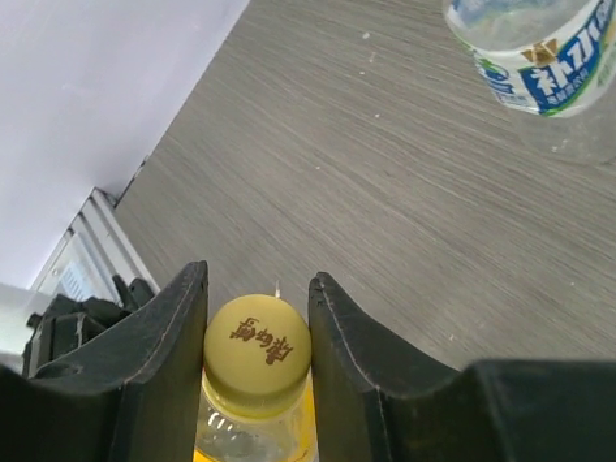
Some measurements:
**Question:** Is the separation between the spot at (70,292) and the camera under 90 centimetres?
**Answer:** Yes

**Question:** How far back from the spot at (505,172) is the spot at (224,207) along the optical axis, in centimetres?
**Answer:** 17.0

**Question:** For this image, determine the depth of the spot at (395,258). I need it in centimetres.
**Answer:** 41.4

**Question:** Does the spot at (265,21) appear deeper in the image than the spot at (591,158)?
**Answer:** Yes

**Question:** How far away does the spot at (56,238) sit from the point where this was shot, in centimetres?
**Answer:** 74.2

